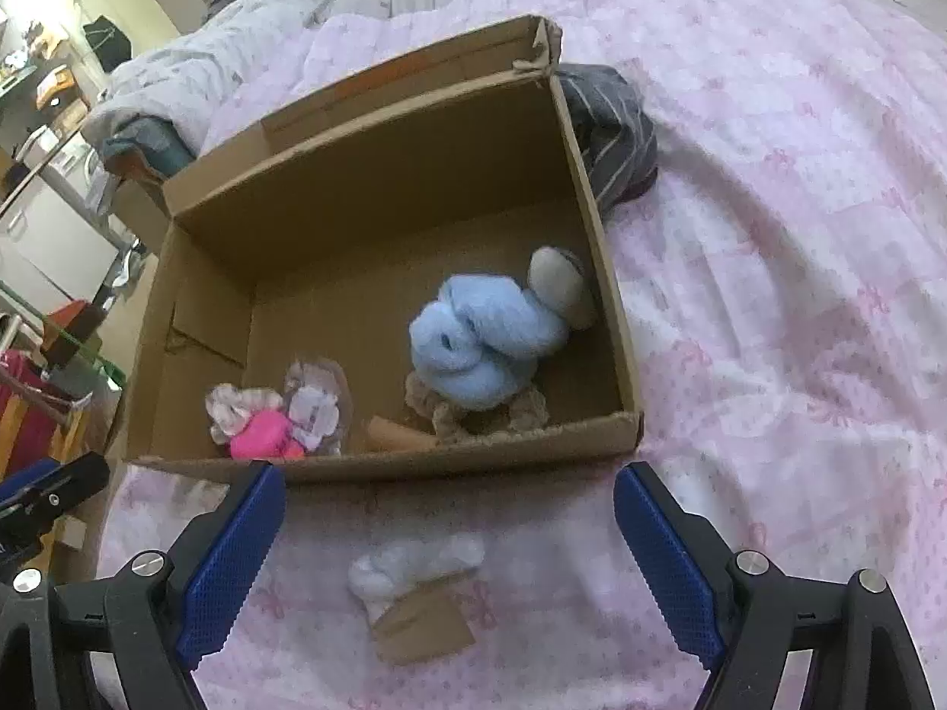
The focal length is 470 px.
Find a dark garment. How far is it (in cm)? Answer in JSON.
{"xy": [615, 135], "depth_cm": 27.5}
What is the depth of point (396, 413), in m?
0.280
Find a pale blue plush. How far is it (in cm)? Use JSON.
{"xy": [479, 341], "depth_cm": 22.4}
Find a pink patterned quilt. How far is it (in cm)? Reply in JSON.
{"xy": [843, 256], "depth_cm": 19.9}
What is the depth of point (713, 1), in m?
0.439
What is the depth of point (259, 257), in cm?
34.4
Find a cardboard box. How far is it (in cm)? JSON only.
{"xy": [318, 228], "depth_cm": 32.0}
